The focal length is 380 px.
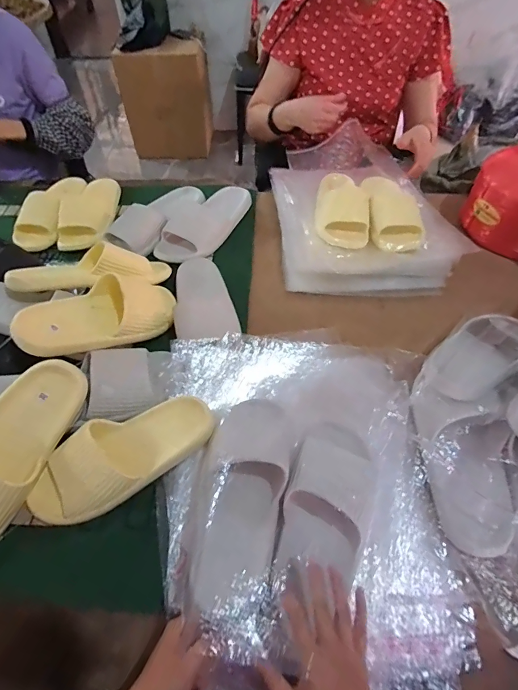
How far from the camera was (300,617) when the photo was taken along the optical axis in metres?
0.388

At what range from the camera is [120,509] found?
49.5cm

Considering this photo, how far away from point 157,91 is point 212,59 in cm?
38.0

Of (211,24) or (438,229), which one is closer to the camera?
(438,229)

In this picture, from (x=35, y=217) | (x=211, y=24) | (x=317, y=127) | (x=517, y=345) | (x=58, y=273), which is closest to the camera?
(x=517, y=345)

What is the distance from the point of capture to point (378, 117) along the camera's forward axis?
97.9 cm

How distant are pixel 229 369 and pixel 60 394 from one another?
0.767ft

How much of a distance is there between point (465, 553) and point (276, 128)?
0.980 m

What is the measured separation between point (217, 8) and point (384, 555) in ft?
7.696

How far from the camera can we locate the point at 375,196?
0.762 meters

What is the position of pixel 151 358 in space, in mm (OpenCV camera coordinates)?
(-164, 21, 585)

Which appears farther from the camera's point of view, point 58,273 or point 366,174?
point 366,174

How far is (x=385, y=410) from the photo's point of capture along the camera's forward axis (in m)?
0.537

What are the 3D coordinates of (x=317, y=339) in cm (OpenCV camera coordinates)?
(10.1, -1.0, 65.6)

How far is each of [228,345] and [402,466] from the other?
30.3cm

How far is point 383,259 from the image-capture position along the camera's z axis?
70.7 cm

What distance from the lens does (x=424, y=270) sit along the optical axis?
69.7cm

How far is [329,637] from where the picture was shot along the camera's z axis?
0.373 metres

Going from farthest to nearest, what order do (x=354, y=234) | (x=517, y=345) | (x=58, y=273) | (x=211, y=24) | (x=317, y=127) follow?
(x=211, y=24) > (x=317, y=127) > (x=354, y=234) > (x=58, y=273) > (x=517, y=345)

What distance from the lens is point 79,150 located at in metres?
1.053

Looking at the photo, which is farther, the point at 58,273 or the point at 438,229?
the point at 438,229

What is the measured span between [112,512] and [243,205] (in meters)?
0.649

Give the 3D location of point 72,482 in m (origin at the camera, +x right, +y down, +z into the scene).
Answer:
(-0.234, 0.173, 0.478)
